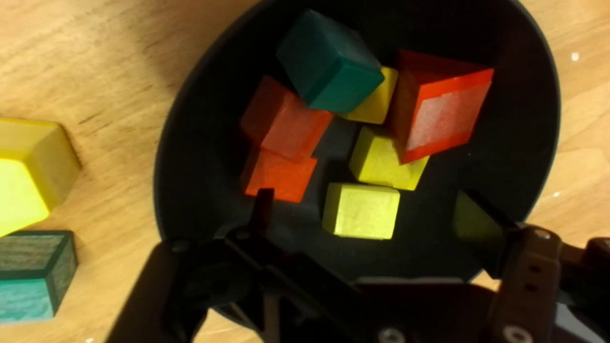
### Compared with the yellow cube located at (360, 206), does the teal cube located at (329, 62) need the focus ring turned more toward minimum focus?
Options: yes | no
yes

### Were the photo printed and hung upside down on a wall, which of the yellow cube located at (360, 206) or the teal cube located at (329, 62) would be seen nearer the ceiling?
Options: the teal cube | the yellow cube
the yellow cube

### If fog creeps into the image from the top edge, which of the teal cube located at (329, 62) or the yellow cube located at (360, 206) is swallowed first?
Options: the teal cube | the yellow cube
the teal cube

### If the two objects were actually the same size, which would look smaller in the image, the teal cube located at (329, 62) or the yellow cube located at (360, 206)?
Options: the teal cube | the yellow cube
the yellow cube

